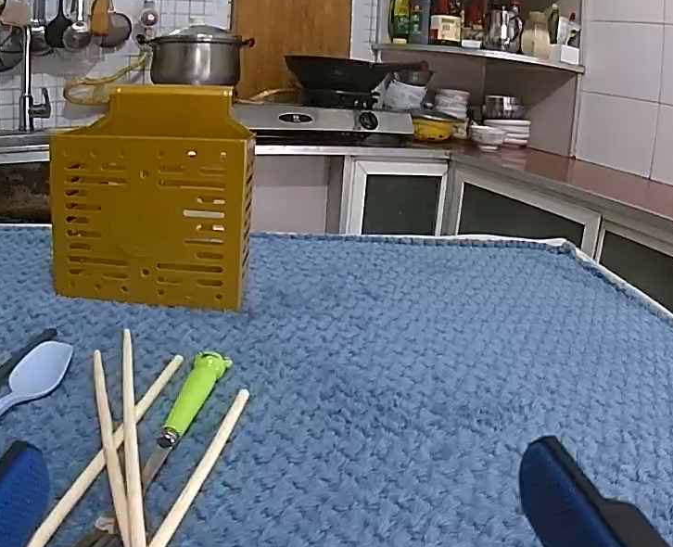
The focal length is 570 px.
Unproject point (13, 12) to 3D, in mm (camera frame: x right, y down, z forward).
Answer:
(-852, -711, 1239)

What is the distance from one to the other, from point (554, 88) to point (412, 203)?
0.781 metres

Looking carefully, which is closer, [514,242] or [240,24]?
[514,242]

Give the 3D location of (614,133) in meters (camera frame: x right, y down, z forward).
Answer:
(0.904, -0.447, 1.651)

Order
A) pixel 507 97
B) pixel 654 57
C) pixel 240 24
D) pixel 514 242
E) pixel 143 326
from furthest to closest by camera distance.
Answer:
1. pixel 507 97
2. pixel 240 24
3. pixel 654 57
4. pixel 514 242
5. pixel 143 326

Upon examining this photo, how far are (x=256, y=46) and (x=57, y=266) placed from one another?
152.7 cm

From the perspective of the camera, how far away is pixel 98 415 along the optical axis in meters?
0.278

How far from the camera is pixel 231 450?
0.269 metres

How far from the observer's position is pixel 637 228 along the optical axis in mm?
1011

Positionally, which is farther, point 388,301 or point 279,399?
point 388,301

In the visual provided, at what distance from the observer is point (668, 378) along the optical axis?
1.240ft

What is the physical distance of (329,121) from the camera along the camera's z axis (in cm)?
144.3

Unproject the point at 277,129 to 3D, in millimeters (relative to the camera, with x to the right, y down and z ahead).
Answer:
(-143, -359, 1387)

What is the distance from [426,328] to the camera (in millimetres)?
432

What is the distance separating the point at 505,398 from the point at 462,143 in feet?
4.935

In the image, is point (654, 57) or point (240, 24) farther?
point (240, 24)

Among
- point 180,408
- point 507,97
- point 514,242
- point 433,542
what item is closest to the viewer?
point 433,542

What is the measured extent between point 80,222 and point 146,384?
0.510ft

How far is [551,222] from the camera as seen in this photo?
1.238 m

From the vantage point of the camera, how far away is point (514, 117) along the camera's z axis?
1.918m

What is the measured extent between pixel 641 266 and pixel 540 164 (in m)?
0.542

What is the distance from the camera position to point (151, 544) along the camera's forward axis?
0.196m

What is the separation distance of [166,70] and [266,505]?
4.453 feet
